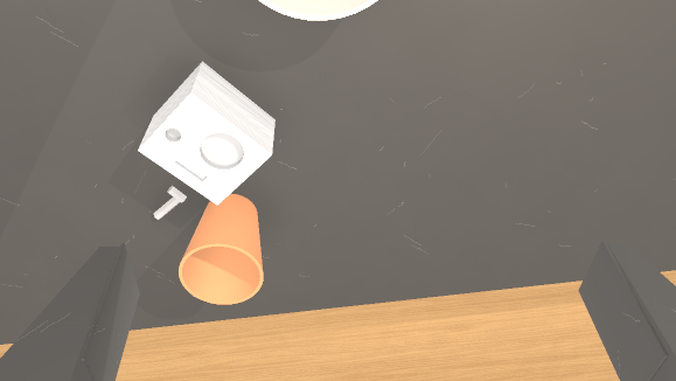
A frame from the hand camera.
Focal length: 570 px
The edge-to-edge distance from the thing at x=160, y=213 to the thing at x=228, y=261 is 2.2 cm.
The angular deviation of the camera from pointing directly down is 37°.
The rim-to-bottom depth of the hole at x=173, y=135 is 0.7 cm.
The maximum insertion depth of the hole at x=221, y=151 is 0.7 cm.
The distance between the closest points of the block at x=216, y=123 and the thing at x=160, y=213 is 5.0 cm.
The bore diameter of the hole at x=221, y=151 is 3.6 cm.
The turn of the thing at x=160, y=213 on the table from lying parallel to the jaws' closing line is 42°.
